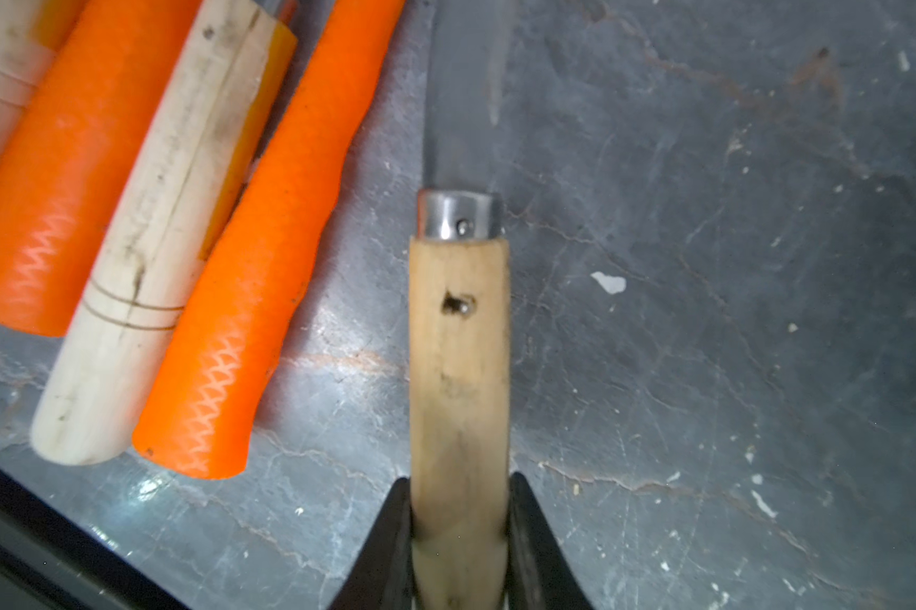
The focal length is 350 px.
How far does the outermost wooden handle at (181, 190) extend at its longest?
12.5 cm
